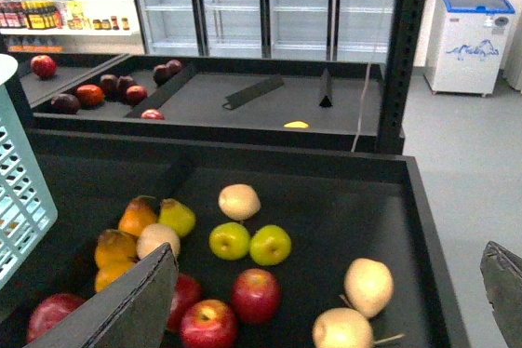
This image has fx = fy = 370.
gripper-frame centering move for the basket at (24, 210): 30.4 centimetres left, 17.4 centimetres down
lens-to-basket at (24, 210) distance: 40.7 centimetres
